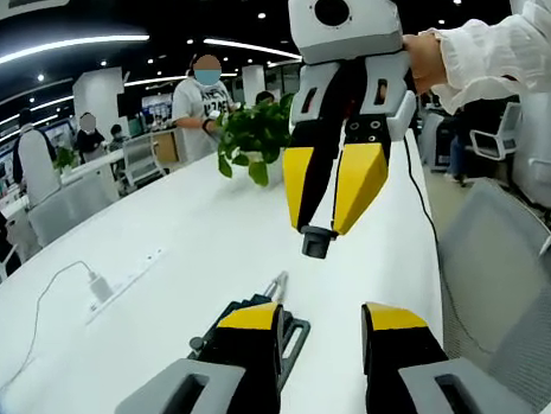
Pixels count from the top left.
Between the surface at (461, 310) and the surface at (204, 115), which is at greater depth? Answer in a sentence.
Answer: The surface at (204, 115) is further away.
Between the surface at (429, 160) and the surface at (427, 40), which is at greater depth? Answer in a sentence.
Answer: The surface at (429, 160) is further away.
Between the surface at (236, 255) and the surface at (500, 121), which is at greater depth? Answer in a sentence.
Answer: The surface at (500, 121) is further away.
Check whether the distance from the camera to the surface at (152, 171) exceeds 6 feet.
Answer: Yes.
